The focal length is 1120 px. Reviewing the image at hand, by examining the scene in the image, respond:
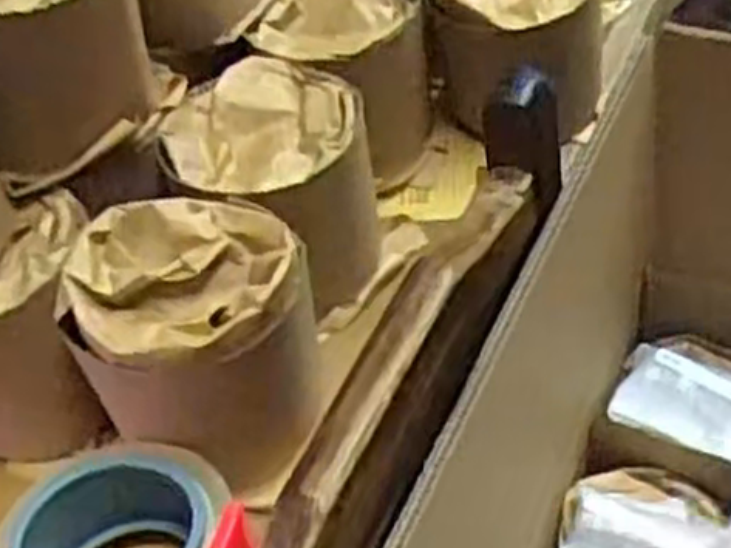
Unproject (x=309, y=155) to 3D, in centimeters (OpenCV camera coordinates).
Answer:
(-2.7, -5.8, 55.5)

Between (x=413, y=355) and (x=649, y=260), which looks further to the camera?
(x=649, y=260)

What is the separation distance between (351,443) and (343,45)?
0.982 ft

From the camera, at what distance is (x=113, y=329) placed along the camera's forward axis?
0.475 m

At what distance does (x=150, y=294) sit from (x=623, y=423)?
29.8cm

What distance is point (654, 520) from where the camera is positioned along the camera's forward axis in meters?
0.596

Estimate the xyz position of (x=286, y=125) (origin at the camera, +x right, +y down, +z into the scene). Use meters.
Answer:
(-0.039, -0.075, 0.573)

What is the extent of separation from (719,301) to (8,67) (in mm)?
431

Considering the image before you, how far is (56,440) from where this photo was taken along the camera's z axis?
1.849 ft

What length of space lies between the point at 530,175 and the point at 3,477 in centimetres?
29.6

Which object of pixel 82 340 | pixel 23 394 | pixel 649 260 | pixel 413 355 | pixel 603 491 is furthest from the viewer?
pixel 649 260

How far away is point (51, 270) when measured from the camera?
0.505m

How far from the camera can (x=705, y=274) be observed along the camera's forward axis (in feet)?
2.224

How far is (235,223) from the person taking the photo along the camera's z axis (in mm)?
514

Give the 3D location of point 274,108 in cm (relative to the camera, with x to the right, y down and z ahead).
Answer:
(-4.6, -8.4, 58.1)

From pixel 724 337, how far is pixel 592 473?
5.37 inches

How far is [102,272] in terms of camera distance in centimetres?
49.2

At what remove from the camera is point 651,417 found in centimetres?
64.9

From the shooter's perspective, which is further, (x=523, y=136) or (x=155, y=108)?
(x=155, y=108)

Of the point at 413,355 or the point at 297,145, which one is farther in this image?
the point at 297,145

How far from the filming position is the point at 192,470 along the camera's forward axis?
48.5 cm

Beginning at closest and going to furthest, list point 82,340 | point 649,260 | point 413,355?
point 413,355
point 82,340
point 649,260

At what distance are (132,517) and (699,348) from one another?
0.385 metres
